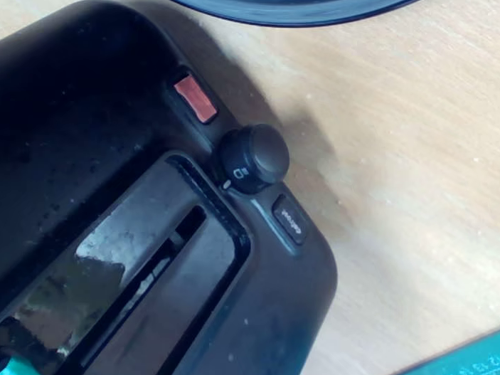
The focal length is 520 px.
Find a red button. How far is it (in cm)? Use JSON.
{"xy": [189, 89], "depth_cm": 28.1}
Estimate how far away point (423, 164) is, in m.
0.308
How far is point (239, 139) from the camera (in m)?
0.279
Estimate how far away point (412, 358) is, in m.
0.404
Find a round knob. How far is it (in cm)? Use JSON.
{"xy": [252, 146], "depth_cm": 27.4}
